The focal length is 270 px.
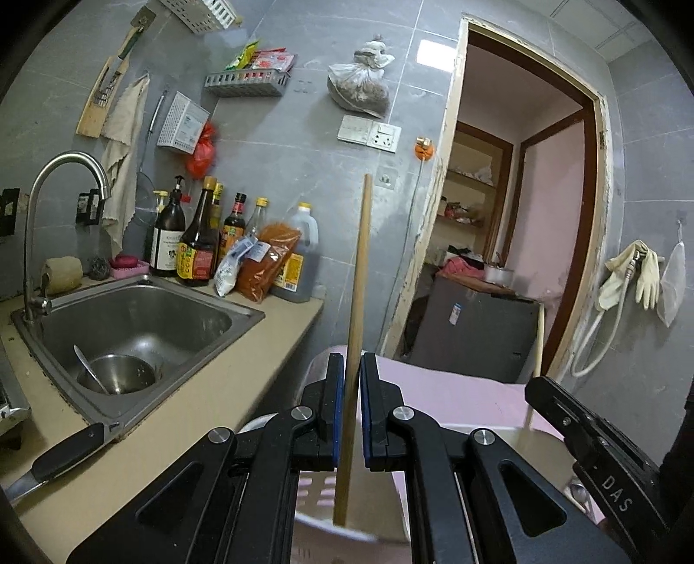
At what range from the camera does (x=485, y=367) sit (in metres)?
1.176

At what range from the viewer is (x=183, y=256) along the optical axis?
54.6 cm

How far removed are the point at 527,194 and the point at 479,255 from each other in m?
0.634

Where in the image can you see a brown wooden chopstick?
(358, 304)

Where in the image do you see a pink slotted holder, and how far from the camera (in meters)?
(321, 499), 0.175 meters

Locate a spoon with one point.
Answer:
(89, 369)

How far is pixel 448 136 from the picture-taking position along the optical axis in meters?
0.662

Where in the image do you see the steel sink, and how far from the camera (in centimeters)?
(243, 310), 52.9 centimeters

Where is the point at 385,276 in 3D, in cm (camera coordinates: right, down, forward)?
(10.4, -4.7, 75.2)

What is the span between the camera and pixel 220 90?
590 millimetres

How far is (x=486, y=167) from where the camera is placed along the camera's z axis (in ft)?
5.997

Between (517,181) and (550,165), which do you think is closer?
(550,165)

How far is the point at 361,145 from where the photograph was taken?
674 mm

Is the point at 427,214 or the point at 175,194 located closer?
the point at 175,194

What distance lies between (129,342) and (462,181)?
90.13 inches

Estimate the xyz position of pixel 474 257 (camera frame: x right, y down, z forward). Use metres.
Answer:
(0.971, -0.271, 1.880)

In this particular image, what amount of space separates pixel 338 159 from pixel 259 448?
75.3cm

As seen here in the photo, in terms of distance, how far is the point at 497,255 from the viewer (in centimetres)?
182.7

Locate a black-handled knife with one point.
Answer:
(65, 456)

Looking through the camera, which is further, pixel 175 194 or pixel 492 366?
pixel 492 366

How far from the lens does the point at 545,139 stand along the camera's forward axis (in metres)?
1.232

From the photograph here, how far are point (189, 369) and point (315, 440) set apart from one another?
11.29 inches
